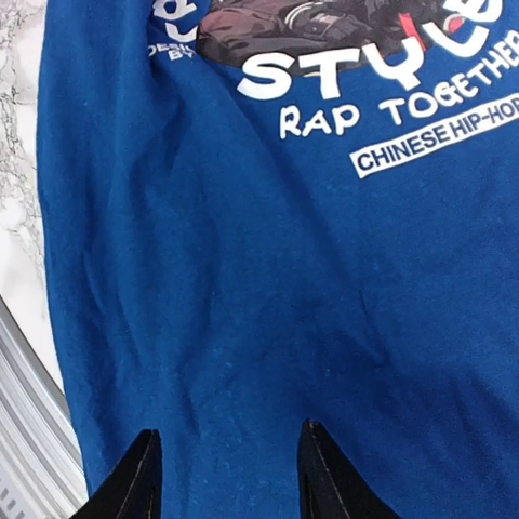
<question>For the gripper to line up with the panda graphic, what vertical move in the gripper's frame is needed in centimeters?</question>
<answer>Should be 12.1 centimeters up.</answer>
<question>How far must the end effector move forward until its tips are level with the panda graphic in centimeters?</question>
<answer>The panda graphic is 15.0 centimeters ahead.</answer>
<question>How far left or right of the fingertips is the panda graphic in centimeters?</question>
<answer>Close to 0.9 centimeters right.</answer>
